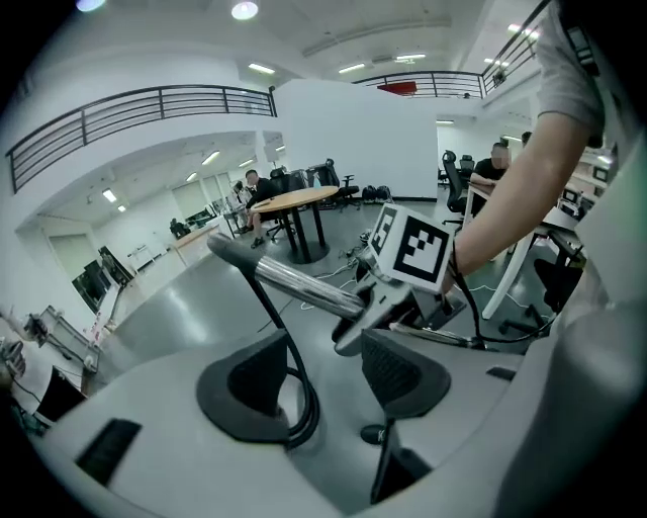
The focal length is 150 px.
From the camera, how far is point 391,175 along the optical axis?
317.0 centimetres

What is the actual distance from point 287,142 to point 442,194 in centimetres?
459.6

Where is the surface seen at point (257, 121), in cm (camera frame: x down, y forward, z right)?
(-350.8, 306.1, -172.6)

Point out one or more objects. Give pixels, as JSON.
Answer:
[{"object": "wand", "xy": [304, 288]}]

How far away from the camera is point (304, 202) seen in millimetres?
1280

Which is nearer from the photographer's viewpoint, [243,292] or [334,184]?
[243,292]

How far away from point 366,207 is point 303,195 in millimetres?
2153

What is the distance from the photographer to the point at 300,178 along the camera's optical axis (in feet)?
12.399

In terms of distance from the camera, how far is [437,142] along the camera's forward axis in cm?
235.9

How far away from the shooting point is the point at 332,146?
3327mm

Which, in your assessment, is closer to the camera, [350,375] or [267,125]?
[350,375]

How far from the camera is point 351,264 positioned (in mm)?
1644

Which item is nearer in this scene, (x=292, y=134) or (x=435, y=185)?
(x=435, y=185)

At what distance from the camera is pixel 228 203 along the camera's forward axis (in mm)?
3676

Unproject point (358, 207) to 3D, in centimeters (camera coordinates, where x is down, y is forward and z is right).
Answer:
(-110.5, 339.9, 80.8)

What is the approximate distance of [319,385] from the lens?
28.41 inches

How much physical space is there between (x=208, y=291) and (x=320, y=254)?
156.5 centimetres

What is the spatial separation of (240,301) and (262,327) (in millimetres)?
486
